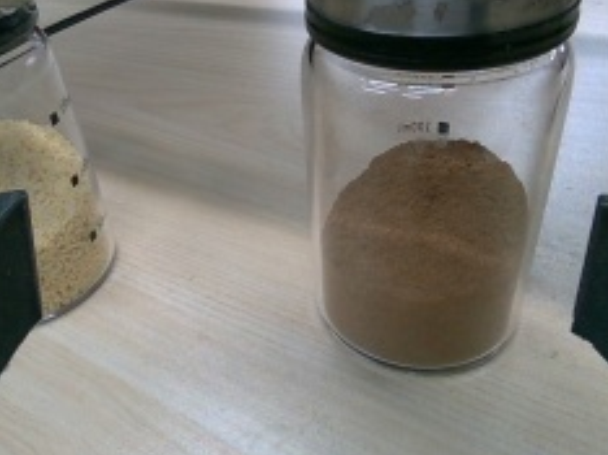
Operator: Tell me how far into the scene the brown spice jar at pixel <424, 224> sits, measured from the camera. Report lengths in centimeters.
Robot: 12.4 centimetres
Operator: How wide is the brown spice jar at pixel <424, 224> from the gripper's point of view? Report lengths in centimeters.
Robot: 4.8 centimetres
